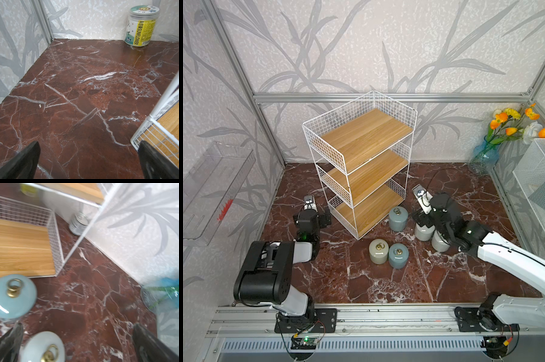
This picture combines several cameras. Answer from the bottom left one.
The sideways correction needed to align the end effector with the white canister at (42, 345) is 0.061 m to the left.
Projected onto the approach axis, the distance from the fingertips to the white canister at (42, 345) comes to 0.051 m.
